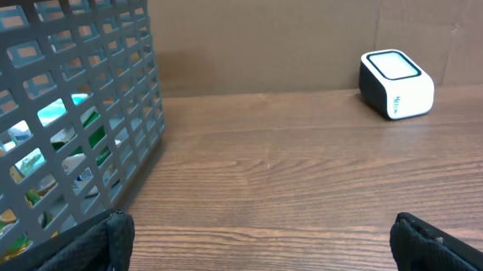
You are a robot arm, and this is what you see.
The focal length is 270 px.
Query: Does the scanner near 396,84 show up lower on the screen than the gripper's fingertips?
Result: No.
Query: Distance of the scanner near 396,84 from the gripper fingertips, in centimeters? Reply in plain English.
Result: The straight-line distance between the gripper tips and the scanner near 396,84 is 43.4 centimeters.
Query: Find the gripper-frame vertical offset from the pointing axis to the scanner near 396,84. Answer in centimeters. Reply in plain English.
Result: For the arm to point straight at the scanner near 396,84, its up/down shift in the gripper's own frame is 6.2 centimeters down.
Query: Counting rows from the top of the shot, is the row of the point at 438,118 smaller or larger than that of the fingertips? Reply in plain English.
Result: The row number is smaller for the point at 438,118.
